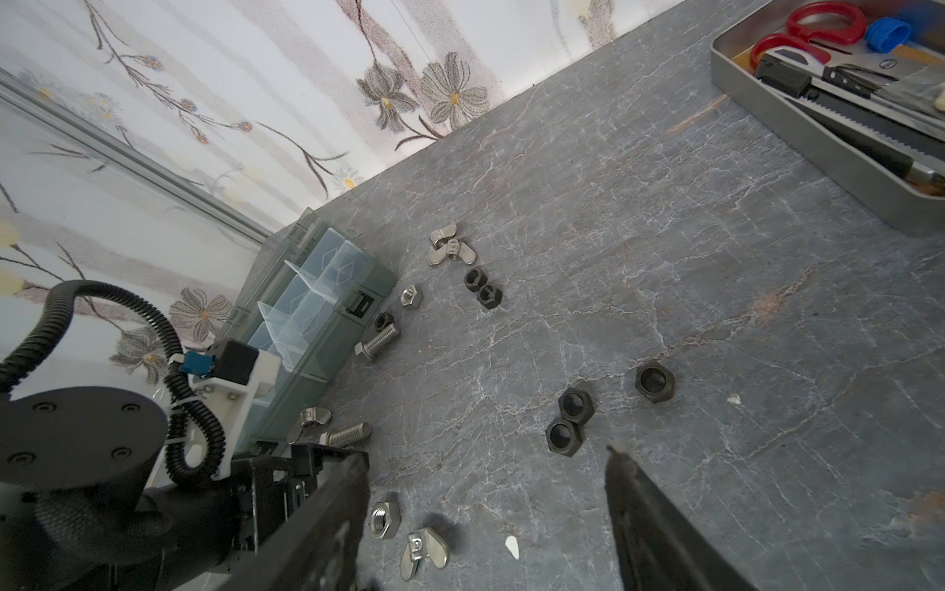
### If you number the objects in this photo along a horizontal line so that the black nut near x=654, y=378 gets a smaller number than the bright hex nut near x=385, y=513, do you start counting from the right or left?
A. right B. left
A. right

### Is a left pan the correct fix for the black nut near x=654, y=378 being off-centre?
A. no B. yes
A. no

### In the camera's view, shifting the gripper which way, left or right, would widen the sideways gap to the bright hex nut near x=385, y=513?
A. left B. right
B. right

